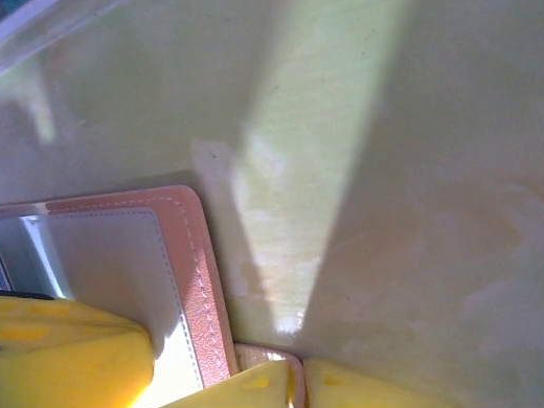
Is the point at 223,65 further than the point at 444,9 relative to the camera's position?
Yes

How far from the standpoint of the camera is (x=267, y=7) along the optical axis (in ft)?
0.236

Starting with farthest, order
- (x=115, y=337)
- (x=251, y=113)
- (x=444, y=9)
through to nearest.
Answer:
(x=115, y=337) > (x=251, y=113) > (x=444, y=9)

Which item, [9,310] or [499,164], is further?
[9,310]

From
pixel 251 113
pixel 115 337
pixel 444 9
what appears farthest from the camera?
pixel 115 337

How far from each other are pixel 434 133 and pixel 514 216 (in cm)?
1.7

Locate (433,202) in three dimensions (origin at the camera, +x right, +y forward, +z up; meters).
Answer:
(0.027, 0.066, 0.000)

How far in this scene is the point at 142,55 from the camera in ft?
0.298

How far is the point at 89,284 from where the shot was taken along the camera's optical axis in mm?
123

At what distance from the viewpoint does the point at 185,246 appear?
9.6 centimetres

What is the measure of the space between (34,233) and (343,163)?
0.108 metres

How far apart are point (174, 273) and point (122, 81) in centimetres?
4.7

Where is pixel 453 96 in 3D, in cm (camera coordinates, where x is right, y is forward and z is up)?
(2.7, 6.0, 1.6)

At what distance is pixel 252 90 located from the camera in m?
0.078

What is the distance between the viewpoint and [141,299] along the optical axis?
0.364 ft

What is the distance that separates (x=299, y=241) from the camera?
0.271ft

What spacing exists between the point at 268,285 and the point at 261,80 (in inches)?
1.71

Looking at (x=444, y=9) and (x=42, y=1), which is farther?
(x=42, y=1)

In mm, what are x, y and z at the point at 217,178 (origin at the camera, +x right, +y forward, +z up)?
(-12, 90, 6)

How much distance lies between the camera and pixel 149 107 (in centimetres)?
9.4

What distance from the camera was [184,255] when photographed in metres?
0.097
